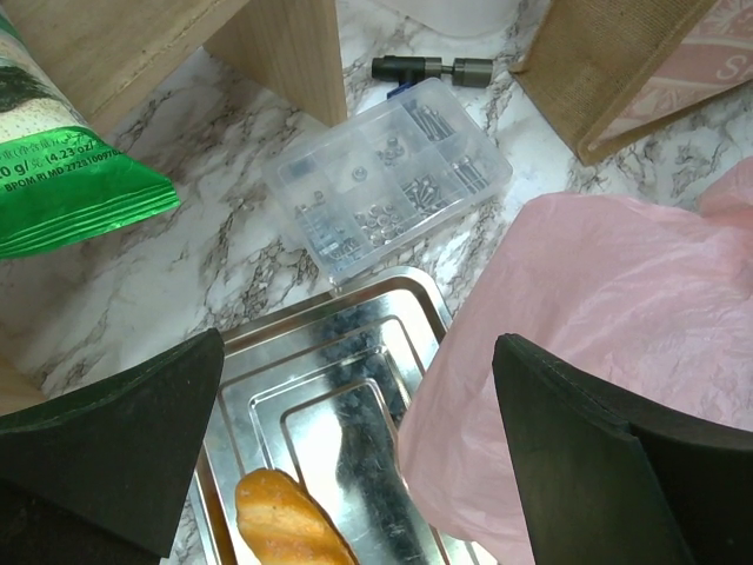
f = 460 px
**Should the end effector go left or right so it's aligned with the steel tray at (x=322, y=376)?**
left

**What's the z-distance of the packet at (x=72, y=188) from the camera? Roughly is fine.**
7 in

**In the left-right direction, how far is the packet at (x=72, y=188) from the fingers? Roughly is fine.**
left 4 in

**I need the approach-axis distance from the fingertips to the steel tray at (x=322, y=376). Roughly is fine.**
5 in

